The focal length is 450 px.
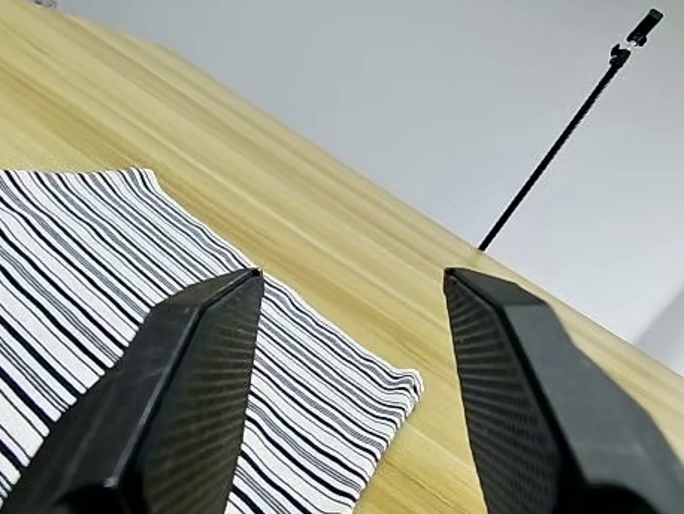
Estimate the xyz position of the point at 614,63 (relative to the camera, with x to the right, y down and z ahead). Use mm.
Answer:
(529, -376, 856)

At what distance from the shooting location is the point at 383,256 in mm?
515

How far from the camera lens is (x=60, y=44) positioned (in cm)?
59.0

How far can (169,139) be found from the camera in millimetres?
493

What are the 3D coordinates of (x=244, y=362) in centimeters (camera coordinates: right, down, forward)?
(-1.9, 2.1, 9.1)

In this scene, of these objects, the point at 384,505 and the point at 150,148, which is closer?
the point at 384,505

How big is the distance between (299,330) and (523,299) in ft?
0.791

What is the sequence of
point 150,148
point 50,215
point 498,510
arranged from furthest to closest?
point 150,148
point 50,215
point 498,510

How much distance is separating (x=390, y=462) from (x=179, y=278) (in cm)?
16.7

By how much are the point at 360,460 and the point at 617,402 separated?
0.639ft

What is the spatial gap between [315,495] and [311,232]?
30.0 cm

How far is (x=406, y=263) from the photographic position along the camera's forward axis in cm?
53.6

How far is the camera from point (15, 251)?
0.241 meters

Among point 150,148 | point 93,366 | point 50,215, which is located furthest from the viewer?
point 150,148

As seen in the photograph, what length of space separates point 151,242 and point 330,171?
0.457 meters

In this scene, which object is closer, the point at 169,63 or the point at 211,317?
the point at 211,317

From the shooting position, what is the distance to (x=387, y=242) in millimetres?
568

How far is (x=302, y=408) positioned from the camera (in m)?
0.244

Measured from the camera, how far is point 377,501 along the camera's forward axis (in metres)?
0.218

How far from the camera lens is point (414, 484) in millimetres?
238

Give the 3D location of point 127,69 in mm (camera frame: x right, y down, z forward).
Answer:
(-299, -262, 647)

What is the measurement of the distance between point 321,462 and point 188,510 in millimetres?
167

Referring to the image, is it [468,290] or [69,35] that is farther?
[69,35]
